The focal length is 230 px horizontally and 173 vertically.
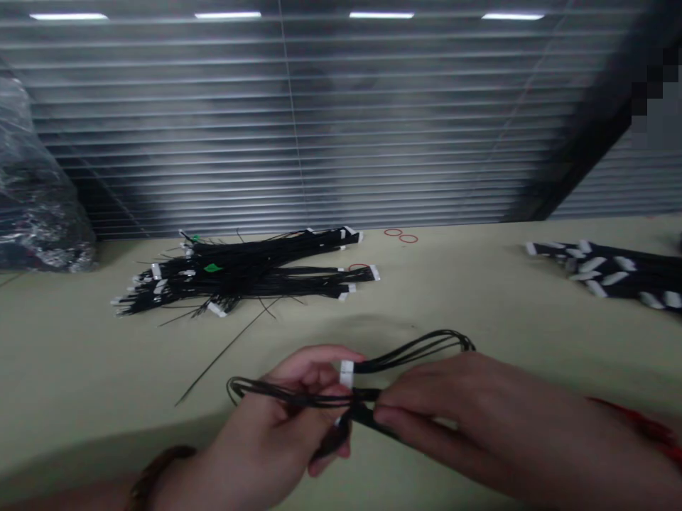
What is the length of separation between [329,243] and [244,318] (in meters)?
0.228

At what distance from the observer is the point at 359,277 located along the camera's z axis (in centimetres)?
34.0

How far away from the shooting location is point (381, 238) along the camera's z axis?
18.57 inches

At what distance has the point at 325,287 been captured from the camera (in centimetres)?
31.8

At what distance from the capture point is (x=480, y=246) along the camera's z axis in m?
0.447

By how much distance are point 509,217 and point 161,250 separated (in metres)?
0.745

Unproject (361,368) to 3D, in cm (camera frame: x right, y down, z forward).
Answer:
(1.4, 10.5, 15.8)

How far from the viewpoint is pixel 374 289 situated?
12.88 inches

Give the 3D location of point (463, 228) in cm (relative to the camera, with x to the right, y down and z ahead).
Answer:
(26.5, -7.9, 52.2)

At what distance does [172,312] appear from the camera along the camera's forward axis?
268 millimetres

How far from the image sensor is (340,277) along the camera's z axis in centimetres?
33.2

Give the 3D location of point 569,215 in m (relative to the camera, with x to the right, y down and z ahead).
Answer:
(0.518, -0.123, 0.566)

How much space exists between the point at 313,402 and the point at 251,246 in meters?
0.326

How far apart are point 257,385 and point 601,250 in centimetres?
50.2

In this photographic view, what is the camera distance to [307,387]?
0.560 ft

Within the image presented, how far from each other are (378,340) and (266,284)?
17.6cm

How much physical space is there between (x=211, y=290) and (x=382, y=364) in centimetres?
25.7

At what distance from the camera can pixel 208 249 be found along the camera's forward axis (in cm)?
38.4
